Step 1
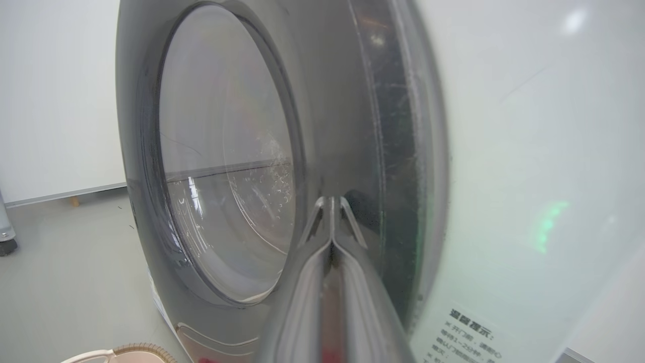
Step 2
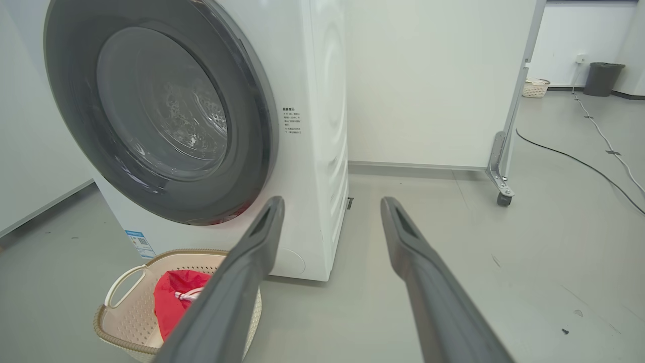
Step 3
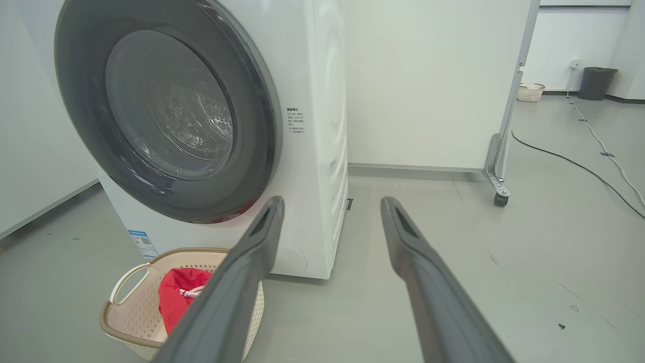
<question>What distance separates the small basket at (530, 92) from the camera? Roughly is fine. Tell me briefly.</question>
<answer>226 centimeters, roughly.</answer>
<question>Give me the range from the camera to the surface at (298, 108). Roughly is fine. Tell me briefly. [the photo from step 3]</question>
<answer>44 centimeters, roughly.</answer>
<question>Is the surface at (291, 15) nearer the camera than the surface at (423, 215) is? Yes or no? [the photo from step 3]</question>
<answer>Yes.</answer>
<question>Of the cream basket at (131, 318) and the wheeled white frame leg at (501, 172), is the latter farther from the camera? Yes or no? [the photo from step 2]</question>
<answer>Yes.</answer>
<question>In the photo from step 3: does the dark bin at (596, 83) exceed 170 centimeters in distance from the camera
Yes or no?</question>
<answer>Yes.</answer>
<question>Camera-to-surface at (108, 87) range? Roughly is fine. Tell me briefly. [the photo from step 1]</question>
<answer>85 centimeters.</answer>
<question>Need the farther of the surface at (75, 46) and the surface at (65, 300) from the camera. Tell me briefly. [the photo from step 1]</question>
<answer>The surface at (75, 46) is deeper.</answer>
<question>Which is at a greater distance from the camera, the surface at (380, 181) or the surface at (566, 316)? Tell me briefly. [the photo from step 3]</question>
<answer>It's the surface at (380, 181).</answer>
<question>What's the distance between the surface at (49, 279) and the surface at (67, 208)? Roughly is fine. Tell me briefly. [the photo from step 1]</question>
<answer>About 42 centimeters.</answer>
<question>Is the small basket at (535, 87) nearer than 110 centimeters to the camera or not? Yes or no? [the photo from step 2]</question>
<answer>No.</answer>
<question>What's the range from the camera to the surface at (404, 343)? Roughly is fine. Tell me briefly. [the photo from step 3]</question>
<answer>Somewhere near 54 centimeters.</answer>
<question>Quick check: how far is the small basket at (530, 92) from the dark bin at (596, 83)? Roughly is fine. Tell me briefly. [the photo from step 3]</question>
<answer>~59 centimeters</answer>
